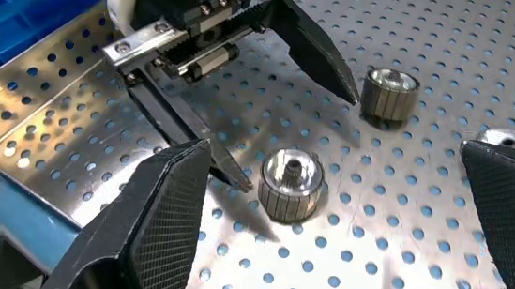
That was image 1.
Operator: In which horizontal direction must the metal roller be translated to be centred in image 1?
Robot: left
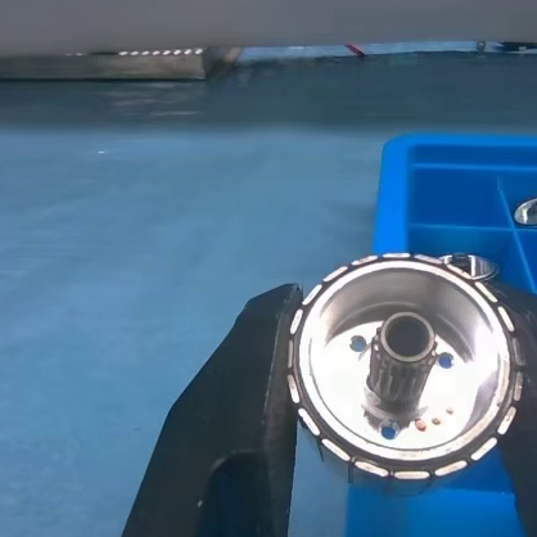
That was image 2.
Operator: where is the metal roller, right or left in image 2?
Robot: right
